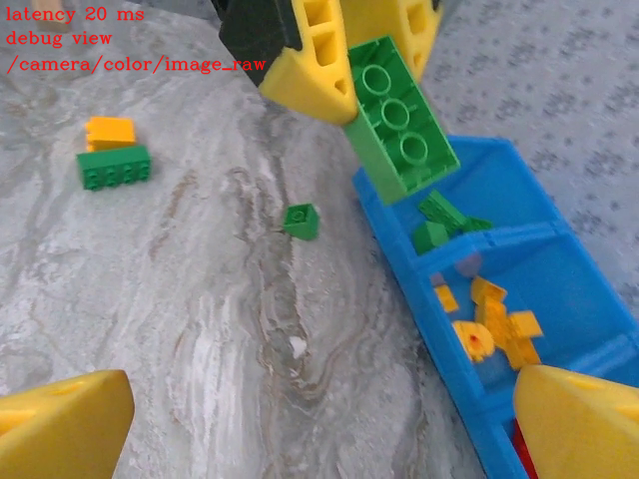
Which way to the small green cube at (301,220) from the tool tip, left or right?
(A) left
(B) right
A
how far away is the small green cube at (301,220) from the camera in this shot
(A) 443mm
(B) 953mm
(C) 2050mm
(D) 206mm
A
